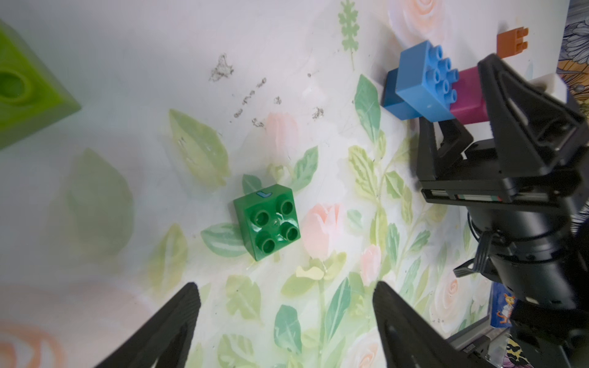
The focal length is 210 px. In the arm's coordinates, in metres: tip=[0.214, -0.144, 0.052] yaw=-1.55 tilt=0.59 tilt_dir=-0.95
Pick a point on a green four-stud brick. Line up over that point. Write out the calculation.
Green four-stud brick: pixel (267, 221)
Going straight down, the gripper lands at: (263, 263)
Gap right in the image ~ 0.002 m
Gap up in the image ~ 0.025 m
Image right, in the arm's axes = (cos(yaw), sin(yaw)) = (cos(-1.55), sin(-1.55)) = (0.021, -1.000)
Image up, in the arm's axes = (-sin(yaw), cos(yaw)) = (1.000, 0.021)
Move = gap right * image right + gap up * image up = 0.002 * (0.021, -1.000) + 0.025 * (1.000, 0.021) = (0.025, -0.001) m
Target = tip + move = (0.214, -0.144) + (0.025, -0.001) = (0.239, -0.145) m
Distance to move = sqrt(0.025**2 + (-0.001)**2) = 0.025 m
Lined up to begin with (within 0.02 m)? 0.025 >= 0.02, so no
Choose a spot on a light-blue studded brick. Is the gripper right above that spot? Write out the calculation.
Light-blue studded brick: pixel (424, 85)
Going straight down, the gripper lands at: (263, 263)
Gap right in the image ~ 0.117 m
Gap up in the image ~ 0.103 m
Image right, in the arm's axes = (cos(yaw), sin(yaw)) = (cos(-1.55), sin(-1.55)) = (0.021, -1.000)
Image up, in the arm's axes = (-sin(yaw), cos(yaw)) = (1.000, 0.021)
Move = gap right * image right + gap up * image up = 0.117 * (0.021, -1.000) + 0.103 * (1.000, 0.021) = (0.105, -0.115) m
Target = tip + move = (0.214, -0.144) + (0.105, -0.115) = (0.319, -0.259) m
Distance to move = sqrt(0.105**2 + (-0.115)**2) = 0.156 m
Lined up (within 0.02 m)? 0.156 >= 0.02, so no
